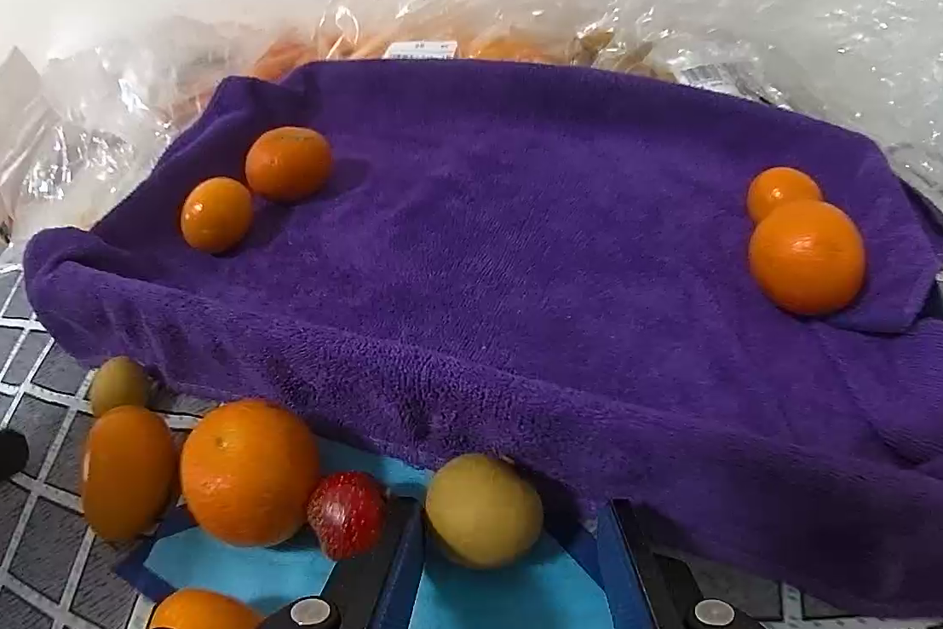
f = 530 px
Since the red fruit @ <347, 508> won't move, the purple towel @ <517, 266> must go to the left in the image to meet it.
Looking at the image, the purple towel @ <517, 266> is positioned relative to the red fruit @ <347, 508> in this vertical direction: up.
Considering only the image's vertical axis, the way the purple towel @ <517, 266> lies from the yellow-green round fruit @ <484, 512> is up.
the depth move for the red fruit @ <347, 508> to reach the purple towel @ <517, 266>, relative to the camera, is farther
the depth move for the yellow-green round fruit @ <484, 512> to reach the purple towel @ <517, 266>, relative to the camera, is farther
